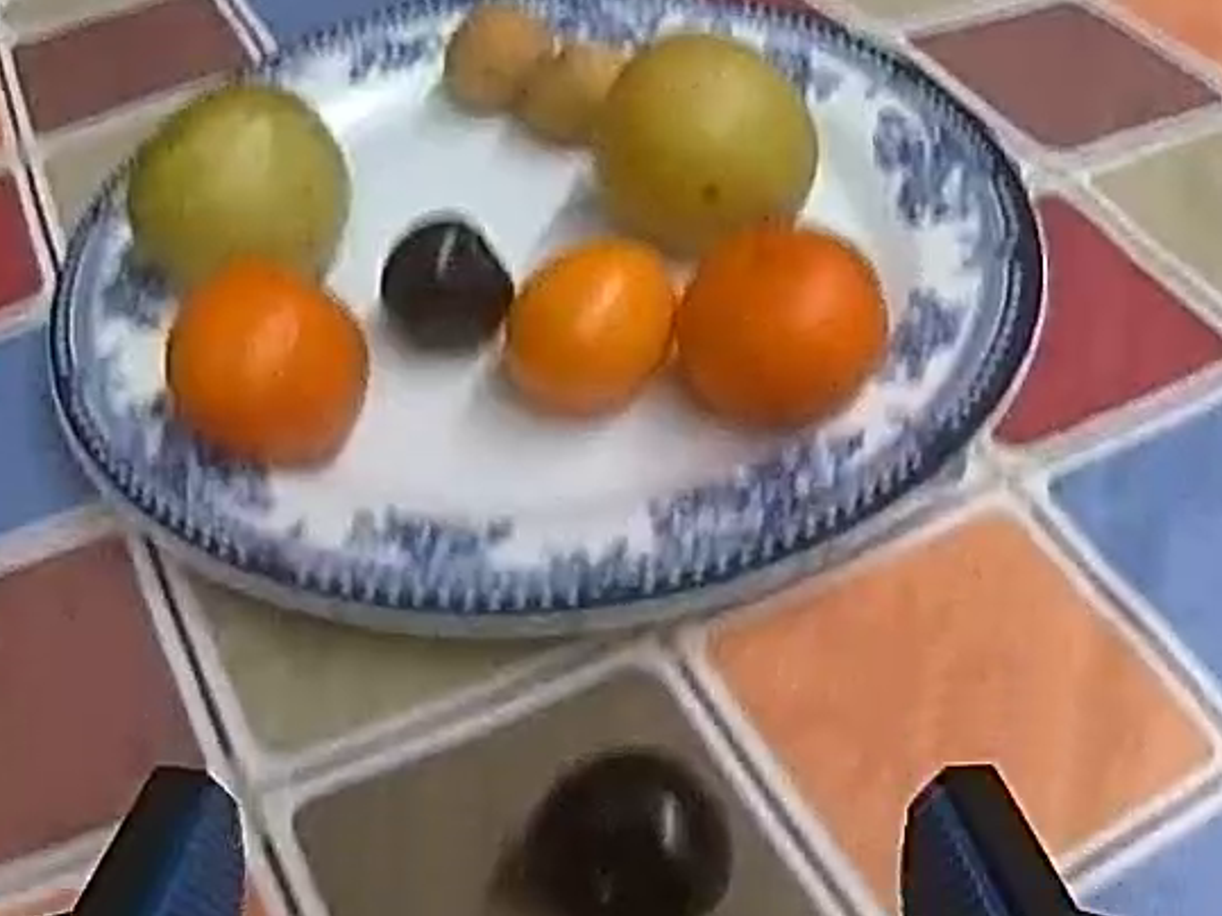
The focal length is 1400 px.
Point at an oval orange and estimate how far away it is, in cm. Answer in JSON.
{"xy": [783, 316], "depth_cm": 25.2}
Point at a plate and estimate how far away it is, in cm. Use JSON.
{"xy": [456, 509], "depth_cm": 25.8}
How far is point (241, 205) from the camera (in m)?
0.28
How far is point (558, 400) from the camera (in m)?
0.27
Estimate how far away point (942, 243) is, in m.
0.30
